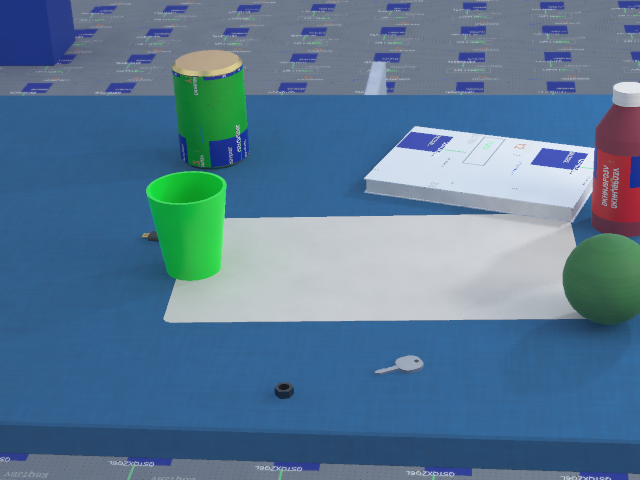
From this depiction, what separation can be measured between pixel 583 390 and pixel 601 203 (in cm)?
27.4

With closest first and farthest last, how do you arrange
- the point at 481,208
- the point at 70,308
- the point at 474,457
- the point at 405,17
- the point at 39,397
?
the point at 474,457 → the point at 39,397 → the point at 70,308 → the point at 481,208 → the point at 405,17

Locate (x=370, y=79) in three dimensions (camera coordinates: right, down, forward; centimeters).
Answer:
(12.8, -40.6, 345.5)

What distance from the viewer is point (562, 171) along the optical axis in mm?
1362

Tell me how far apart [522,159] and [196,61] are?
0.352 metres

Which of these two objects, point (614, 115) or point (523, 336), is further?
point (614, 115)

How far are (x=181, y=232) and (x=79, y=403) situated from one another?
204 millimetres

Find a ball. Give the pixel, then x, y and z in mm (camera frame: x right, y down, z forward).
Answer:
(604,279), at (225, 31, 1080)

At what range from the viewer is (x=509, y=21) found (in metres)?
4.593

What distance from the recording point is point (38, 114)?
1.616 metres

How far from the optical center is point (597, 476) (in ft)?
7.687

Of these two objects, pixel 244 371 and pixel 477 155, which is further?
pixel 477 155

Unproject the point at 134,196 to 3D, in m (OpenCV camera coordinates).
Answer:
(-0.189, -0.044, 1.394)

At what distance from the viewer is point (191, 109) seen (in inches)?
55.73

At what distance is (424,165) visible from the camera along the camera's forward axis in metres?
1.391

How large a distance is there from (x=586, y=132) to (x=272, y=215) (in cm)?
38.1

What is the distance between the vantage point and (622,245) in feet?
3.580

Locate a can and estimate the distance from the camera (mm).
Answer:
(211, 109), 1411 mm

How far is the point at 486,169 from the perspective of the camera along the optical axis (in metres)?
1.375
